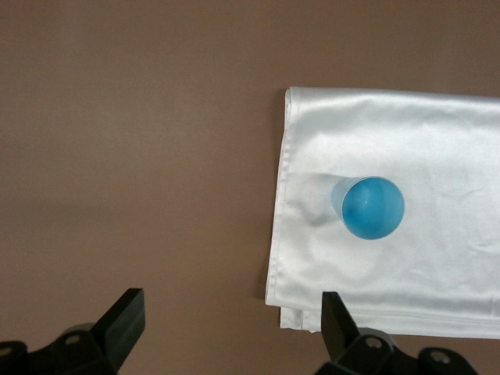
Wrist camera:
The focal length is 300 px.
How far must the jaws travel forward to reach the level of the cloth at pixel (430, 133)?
About 26.9 centimetres, forward only.
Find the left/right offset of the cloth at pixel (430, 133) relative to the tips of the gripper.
About 25.9 centimetres right, I think.
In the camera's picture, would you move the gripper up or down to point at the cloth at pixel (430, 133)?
It's up.
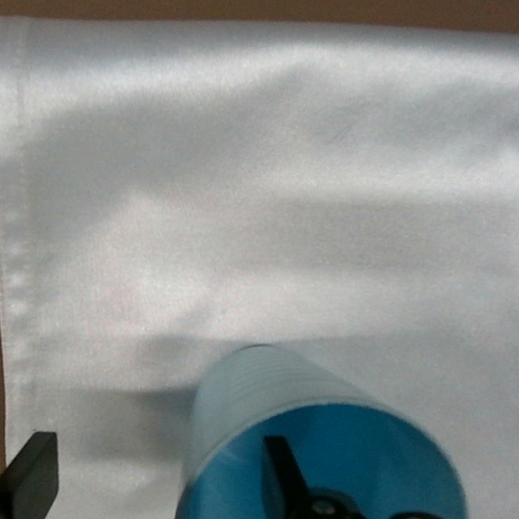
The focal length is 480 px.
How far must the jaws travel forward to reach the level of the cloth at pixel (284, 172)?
About 2.8 centimetres, forward only.
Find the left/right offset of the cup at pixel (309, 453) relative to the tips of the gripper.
About 5.9 centimetres right, I think.
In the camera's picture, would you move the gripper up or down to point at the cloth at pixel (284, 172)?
It's up.
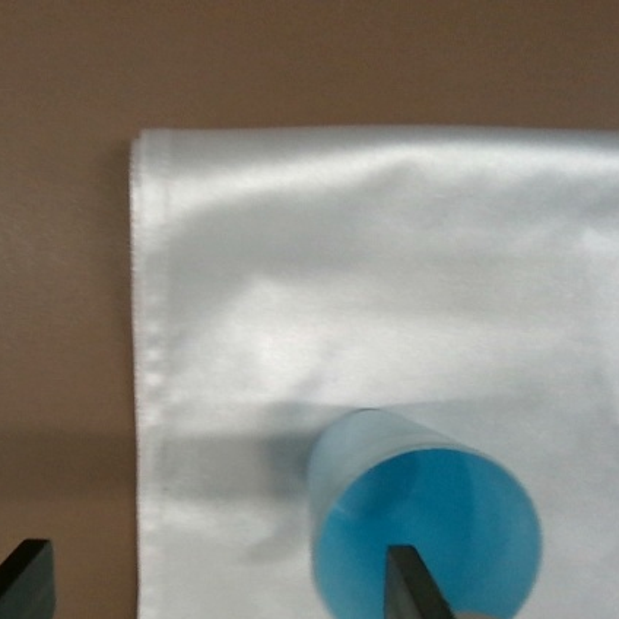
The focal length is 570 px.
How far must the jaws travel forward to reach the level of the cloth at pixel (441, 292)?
About 9.4 centimetres, forward only.
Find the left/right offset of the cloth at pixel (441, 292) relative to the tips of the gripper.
About 9.3 centimetres right, I think.
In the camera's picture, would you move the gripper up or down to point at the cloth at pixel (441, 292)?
It's up.
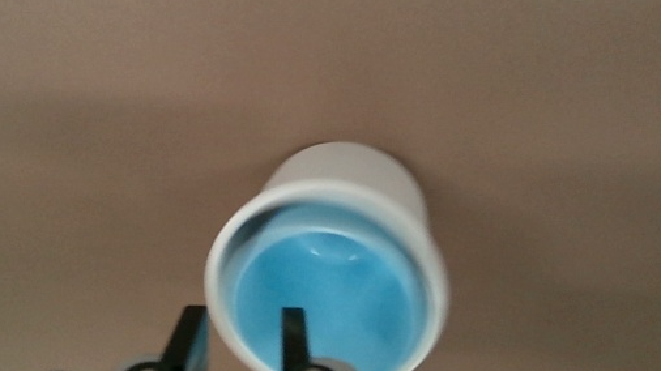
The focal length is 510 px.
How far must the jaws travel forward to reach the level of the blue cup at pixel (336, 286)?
About 5.1 centimetres, forward only.
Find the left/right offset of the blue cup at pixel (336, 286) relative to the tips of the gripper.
About 3.6 centimetres right, I think.
